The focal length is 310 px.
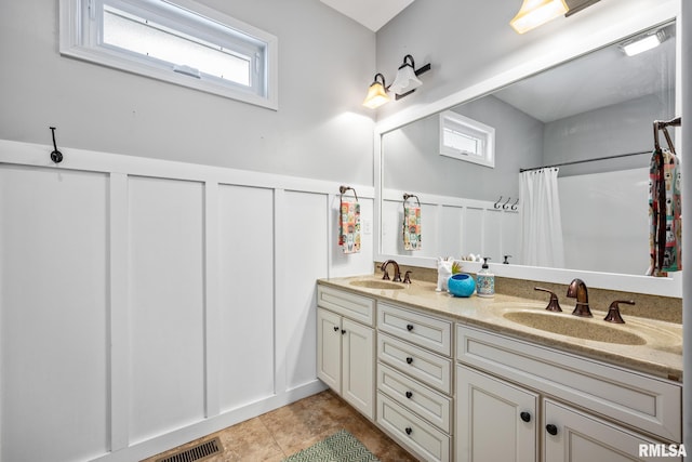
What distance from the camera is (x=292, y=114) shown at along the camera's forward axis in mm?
2141

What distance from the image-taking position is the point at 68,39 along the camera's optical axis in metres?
1.45

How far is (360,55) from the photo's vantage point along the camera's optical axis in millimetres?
2508

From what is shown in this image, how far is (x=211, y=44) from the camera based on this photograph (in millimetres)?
1909

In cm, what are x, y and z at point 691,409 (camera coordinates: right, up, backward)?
(66, -34, -59)

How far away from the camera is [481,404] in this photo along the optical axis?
1.23 m

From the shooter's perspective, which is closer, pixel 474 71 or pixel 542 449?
pixel 542 449

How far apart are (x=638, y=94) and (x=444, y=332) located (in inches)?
51.3

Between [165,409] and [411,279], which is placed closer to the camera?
[165,409]

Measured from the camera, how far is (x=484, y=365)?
1.21 meters

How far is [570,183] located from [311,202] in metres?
1.52

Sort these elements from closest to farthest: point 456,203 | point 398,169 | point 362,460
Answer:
point 362,460
point 456,203
point 398,169

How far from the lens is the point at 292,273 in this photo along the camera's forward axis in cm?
215

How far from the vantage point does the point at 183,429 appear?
172cm

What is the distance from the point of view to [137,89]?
5.28 ft

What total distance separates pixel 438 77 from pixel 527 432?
202 centimetres

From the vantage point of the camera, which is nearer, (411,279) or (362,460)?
(362,460)

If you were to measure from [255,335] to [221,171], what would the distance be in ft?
3.45

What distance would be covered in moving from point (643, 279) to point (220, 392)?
2192mm

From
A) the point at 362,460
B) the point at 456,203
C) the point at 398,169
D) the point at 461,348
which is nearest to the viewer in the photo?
the point at 461,348

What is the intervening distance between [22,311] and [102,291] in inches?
11.2

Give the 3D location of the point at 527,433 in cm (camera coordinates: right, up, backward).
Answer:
(64, -71, -109)

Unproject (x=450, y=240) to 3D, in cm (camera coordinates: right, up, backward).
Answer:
(69, -6, -205)
